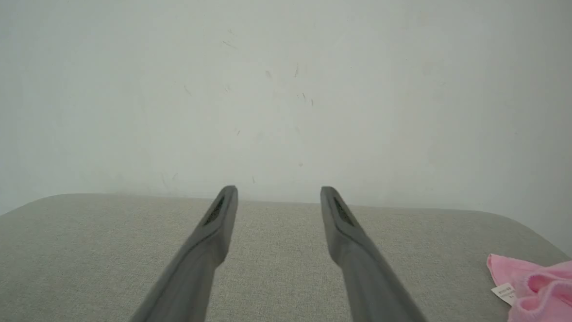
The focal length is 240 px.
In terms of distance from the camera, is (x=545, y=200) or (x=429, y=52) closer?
(x=429, y=52)

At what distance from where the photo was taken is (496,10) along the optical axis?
0.434 metres

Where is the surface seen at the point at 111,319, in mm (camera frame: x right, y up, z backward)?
(-183, -167, -239)

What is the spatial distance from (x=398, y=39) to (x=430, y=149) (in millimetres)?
251

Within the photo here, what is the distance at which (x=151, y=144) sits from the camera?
64.3 centimetres

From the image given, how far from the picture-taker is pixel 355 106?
0.531 m

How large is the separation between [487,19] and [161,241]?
0.692 m

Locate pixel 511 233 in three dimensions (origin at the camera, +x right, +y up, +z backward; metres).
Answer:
(0.377, -0.122, -0.396)

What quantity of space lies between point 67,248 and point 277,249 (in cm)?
31.9

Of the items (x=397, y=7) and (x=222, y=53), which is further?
(x=222, y=53)

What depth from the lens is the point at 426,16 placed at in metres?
0.450

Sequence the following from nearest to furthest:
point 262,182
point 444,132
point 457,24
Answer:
point 457,24
point 444,132
point 262,182

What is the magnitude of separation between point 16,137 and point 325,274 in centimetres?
101.1

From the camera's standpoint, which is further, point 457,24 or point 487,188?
point 487,188

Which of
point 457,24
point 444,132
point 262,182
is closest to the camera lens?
point 457,24

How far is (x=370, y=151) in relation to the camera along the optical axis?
1.862 feet

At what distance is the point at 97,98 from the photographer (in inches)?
24.00

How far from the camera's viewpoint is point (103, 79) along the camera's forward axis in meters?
0.587

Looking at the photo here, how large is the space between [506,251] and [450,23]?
0.407m

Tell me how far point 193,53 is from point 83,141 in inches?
17.64

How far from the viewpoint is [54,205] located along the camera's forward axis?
1.575 ft

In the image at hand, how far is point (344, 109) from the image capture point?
53.6 cm

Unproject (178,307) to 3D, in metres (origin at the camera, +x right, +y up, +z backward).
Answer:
(-0.027, -0.036, -0.058)
